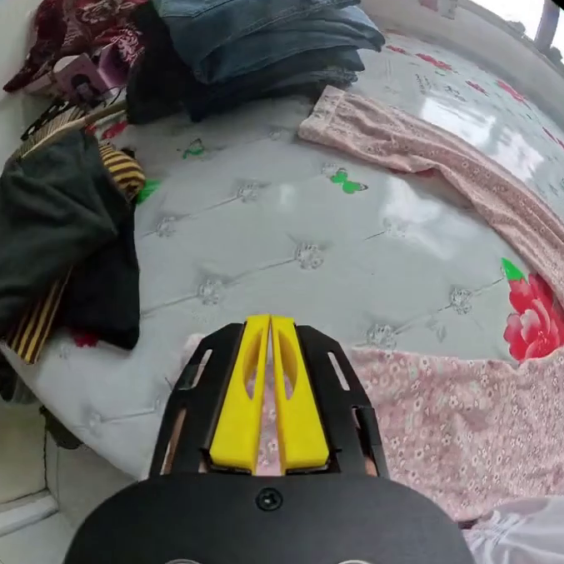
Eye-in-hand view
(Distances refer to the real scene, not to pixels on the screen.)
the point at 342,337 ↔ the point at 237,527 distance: 212 mm
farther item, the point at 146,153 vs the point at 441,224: the point at 146,153
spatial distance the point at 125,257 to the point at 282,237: 196 mm
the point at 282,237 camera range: 273 mm
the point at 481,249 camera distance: 263 mm
